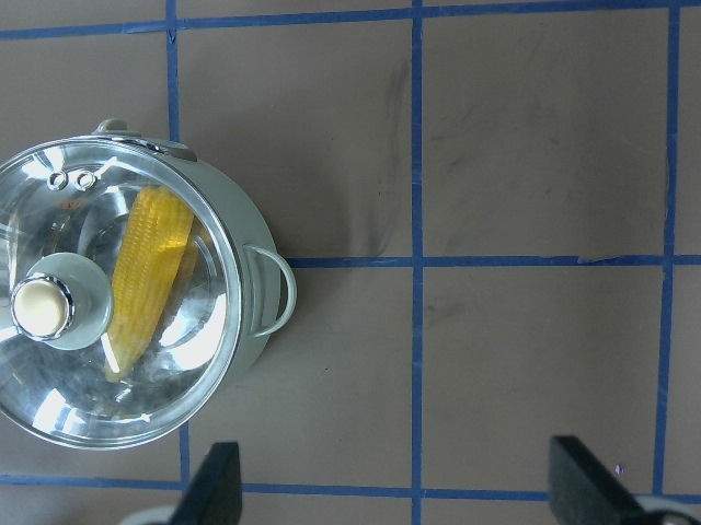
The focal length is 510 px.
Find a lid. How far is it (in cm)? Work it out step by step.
Pixel: (107, 363)
Endpoints: (120, 137), (120, 446)
Apparent size = 446 − 137 = 309 px
True size ≈ 24.1 cm
Distance = focal length × true size / apparent size = 510 × 24.1 / 309 = 39.8 cm
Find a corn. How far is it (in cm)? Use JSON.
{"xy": [154, 241], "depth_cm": 42.2}
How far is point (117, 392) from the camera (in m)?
0.422
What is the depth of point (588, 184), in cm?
47.9
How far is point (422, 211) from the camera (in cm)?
49.4
